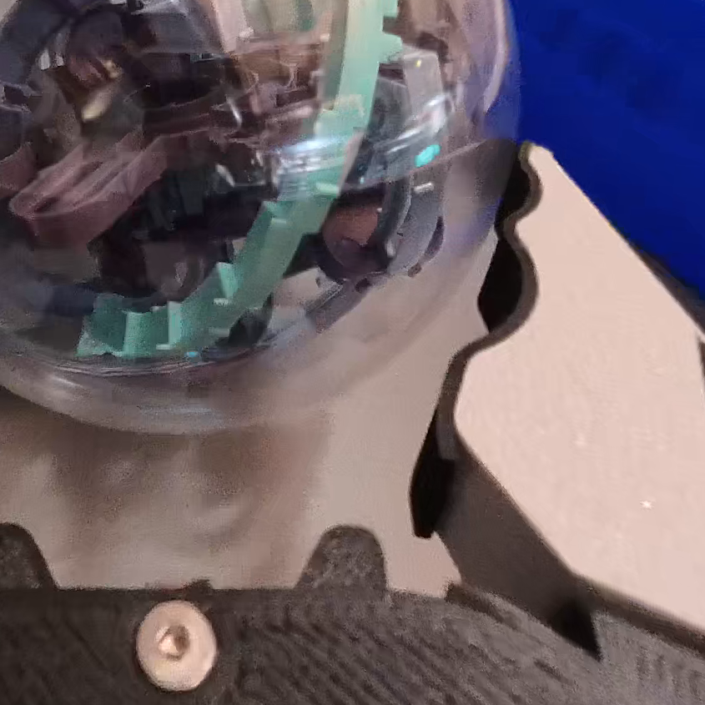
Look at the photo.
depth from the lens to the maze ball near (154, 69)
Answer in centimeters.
10

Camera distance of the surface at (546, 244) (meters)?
0.10

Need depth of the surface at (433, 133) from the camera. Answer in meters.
0.12

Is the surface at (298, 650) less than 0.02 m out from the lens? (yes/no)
No

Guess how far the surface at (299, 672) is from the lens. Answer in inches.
2

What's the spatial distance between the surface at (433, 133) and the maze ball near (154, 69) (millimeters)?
50

